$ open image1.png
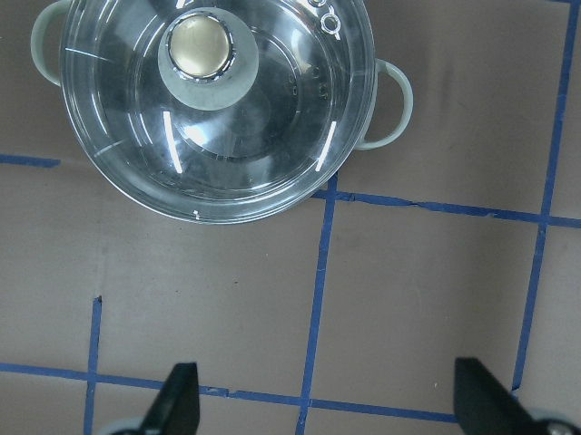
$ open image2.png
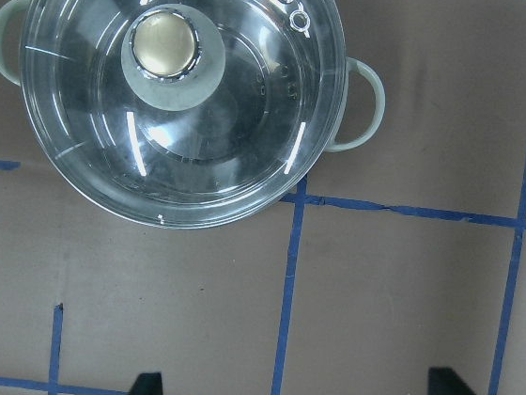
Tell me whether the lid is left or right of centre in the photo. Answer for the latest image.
left

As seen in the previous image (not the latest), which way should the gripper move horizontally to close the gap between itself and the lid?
left

